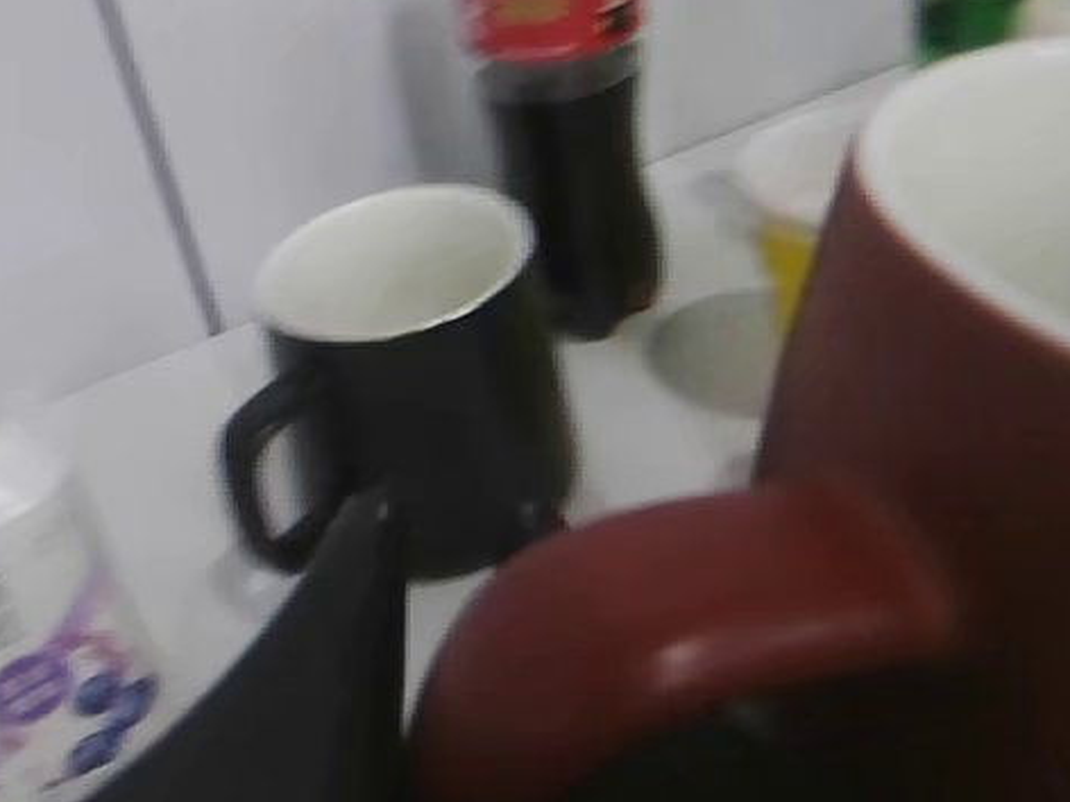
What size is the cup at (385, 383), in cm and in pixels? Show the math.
Physical size ≈ 11.5 cm
Opposite edges: (350, 204), (423, 577)
Size in the image = sqrt((423 - 350)^2 + (577 - 204)^2) = 380 px
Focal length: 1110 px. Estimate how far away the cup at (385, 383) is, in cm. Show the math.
Distance = focal length * physical size / size in the image = 1110 * 11.5 / 380 = 33.6 cm
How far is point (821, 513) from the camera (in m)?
0.081
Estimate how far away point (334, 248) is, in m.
0.345
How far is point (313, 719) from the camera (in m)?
0.076
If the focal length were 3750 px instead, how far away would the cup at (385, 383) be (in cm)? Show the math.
Distance = focal length * physical size / size in the image = 3750 * 11.5 / 380 = 113.5 cm
